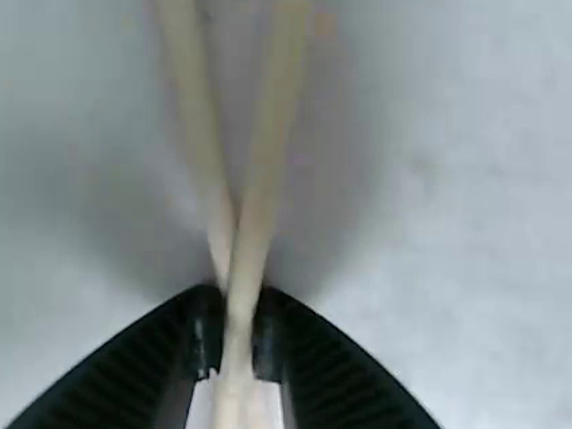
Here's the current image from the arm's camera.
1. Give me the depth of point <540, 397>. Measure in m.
0.137
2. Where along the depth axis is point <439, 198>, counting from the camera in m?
0.120
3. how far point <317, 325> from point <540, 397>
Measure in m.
0.058
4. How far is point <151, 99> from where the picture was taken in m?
0.116
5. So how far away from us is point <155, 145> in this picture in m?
0.119
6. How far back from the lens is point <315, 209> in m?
0.122
